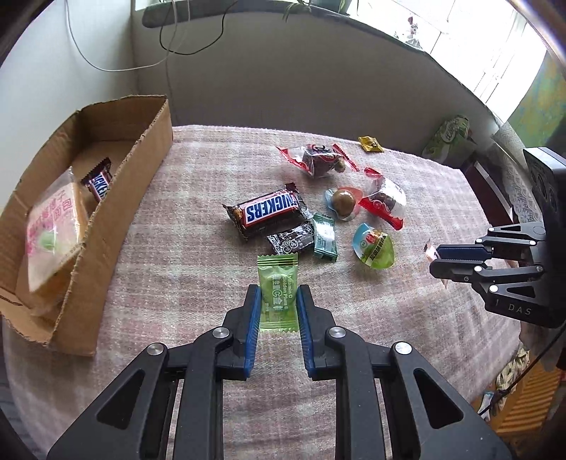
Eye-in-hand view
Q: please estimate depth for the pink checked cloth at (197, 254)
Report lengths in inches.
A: 7 in
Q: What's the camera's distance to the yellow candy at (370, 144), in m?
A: 0.29 m
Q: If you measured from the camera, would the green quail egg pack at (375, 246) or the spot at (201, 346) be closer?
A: the spot at (201, 346)
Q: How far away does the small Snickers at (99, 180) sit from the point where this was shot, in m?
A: 0.16 m
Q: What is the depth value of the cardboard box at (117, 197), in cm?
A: 13 cm
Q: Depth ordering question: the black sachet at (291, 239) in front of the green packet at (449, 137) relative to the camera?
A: yes
